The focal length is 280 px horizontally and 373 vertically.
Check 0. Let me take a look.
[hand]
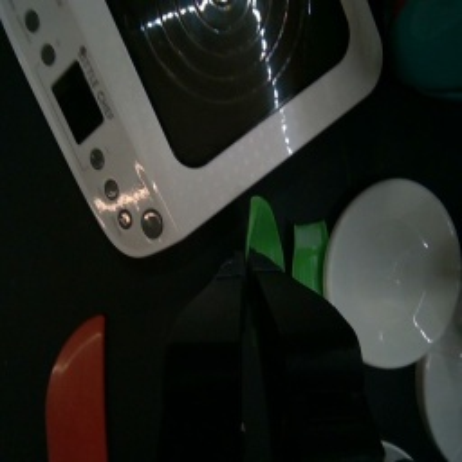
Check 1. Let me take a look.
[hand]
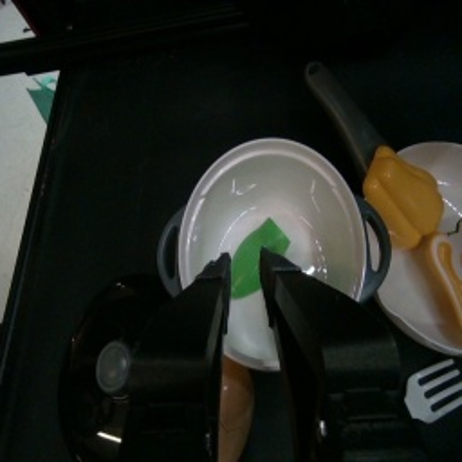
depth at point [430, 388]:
20.2 cm
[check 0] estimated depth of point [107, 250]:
21.0 cm
